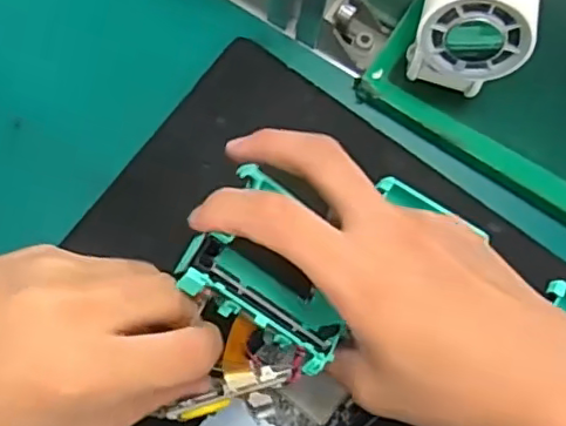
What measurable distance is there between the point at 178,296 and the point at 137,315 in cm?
2.5

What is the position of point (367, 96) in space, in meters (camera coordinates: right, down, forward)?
(0.054, -0.074, 0.440)

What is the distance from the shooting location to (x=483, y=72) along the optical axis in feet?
1.27

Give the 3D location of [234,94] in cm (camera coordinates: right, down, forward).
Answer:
(-3.2, -7.6, 44.0)

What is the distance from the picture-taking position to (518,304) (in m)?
0.24

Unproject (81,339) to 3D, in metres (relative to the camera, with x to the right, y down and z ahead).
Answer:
(-0.063, 0.040, 0.205)

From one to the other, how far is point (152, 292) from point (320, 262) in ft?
0.20

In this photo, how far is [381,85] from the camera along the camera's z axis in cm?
43.7

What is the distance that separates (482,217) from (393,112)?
8.8 centimetres

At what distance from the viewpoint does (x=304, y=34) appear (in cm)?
45.8

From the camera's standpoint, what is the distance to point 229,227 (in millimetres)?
247

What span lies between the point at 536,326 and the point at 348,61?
25.6cm

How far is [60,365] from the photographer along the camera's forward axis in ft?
0.66

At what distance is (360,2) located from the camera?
0.44 m

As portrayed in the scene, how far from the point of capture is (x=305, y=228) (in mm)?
236

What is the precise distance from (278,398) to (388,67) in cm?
22.0

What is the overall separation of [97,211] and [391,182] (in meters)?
0.18

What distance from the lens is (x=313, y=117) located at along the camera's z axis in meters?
0.45
